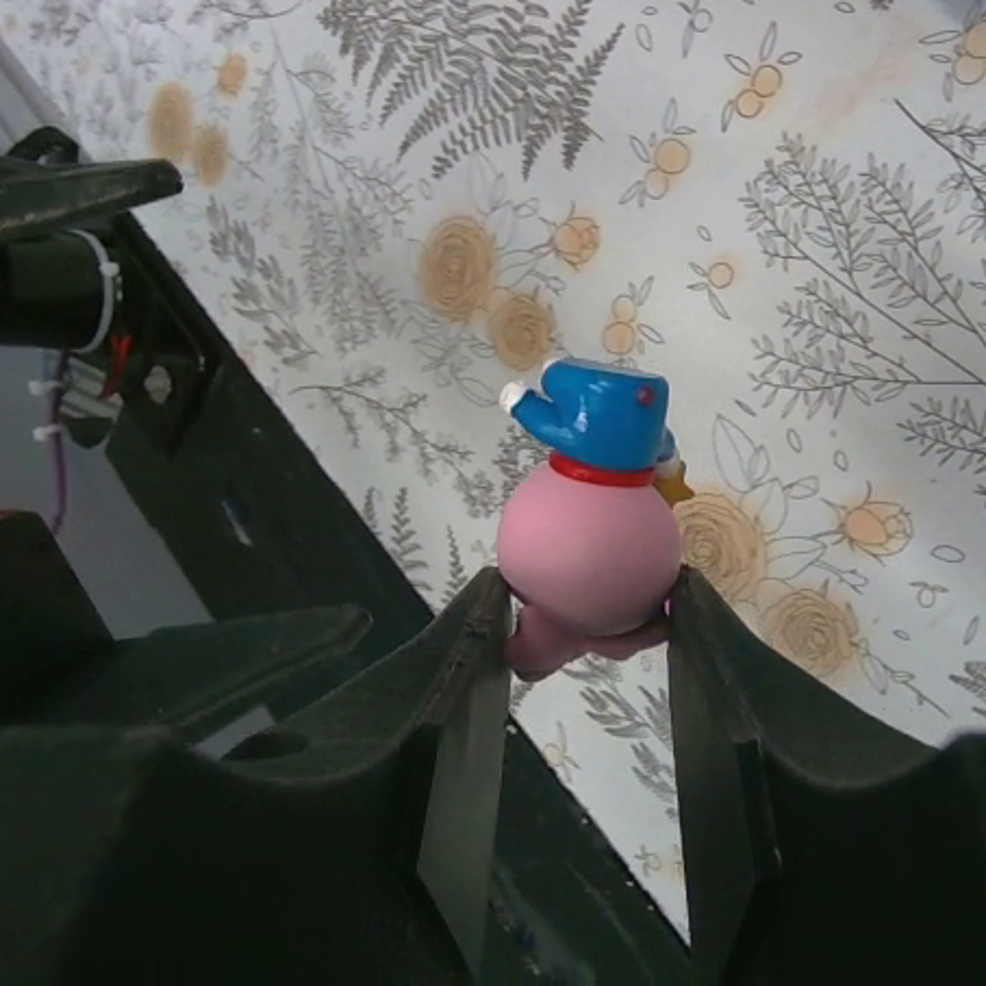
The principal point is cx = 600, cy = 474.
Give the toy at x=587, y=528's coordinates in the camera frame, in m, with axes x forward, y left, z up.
(0.126, 0.002, -0.008)

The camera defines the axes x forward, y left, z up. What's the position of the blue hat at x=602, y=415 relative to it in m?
(0.128, 0.000, 0.009)

